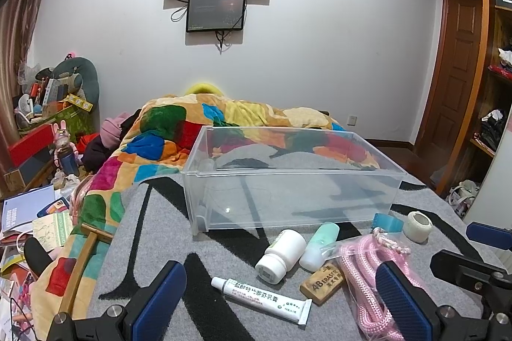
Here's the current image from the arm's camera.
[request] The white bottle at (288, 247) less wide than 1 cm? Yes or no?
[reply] No
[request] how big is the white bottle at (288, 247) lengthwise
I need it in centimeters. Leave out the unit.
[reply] 5.4
